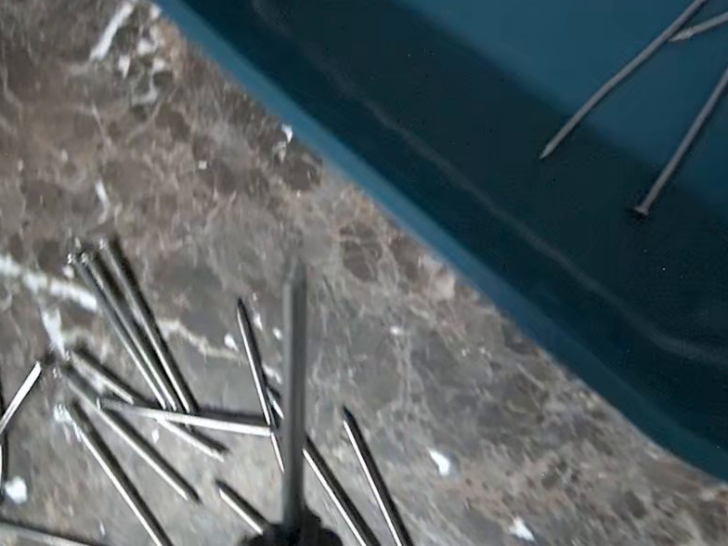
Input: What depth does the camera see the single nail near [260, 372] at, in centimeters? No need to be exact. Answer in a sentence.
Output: Seen from the camera, the single nail near [260, 372] lies at a depth of 22 centimeters.
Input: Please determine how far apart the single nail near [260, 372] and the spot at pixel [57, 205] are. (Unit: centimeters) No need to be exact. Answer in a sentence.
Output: The estimated distance from the spot at pixel [57, 205] to the single nail near [260, 372] is 11 centimeters.
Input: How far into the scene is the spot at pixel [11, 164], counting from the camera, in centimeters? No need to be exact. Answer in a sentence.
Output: The range from the camera to the spot at pixel [11, 164] is 25 centimeters.
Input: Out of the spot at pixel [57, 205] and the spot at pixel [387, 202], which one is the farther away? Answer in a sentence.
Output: When the spot at pixel [57, 205] and the spot at pixel [387, 202] are compared by camera distance, the farther is the spot at pixel [57, 205].
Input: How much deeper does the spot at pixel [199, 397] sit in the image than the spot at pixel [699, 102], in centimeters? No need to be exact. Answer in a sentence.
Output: The offset in depth of the spot at pixel [199, 397] relative to the spot at pixel [699, 102] is 4 centimeters.
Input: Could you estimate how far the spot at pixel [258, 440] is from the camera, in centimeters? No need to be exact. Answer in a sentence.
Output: From the look of it, the spot at pixel [258, 440] is 23 centimeters from the camera.
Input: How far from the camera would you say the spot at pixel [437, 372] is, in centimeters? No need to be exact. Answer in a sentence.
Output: The spot at pixel [437, 372] has a depth from the camera of 21 centimeters.
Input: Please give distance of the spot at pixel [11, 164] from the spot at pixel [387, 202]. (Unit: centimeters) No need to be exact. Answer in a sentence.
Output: The straight-line distance between the spot at pixel [11, 164] and the spot at pixel [387, 202] is 19 centimeters.
